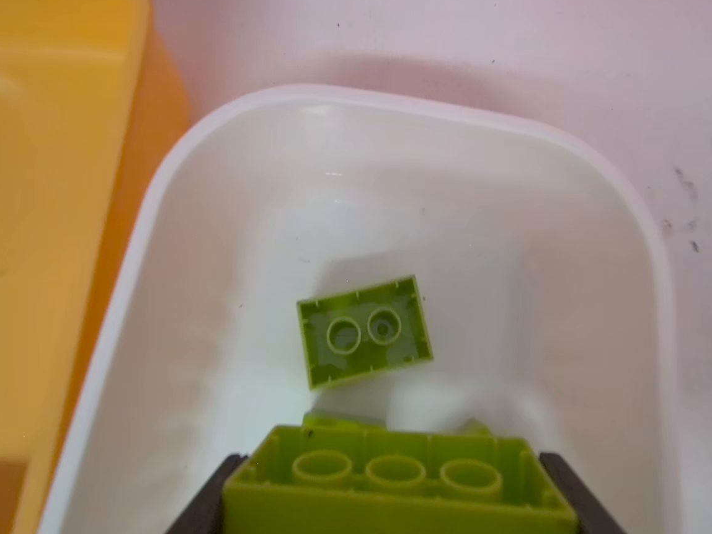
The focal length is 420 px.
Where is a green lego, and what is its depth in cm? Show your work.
Position in the image: (353, 529)
Endpoints: (223, 518), (577, 526)
Size in pixels = √((577 - 223)² + (526 - 518)²) = 354 px
Actual size ≈ 5.8 cm
Distance from the camera = focal length × actual size / size in pixels = 420 × 5.8 / 354 = 6.9 cm
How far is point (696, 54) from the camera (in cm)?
22.7
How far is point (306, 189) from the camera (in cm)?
17.8
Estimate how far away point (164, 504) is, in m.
0.15
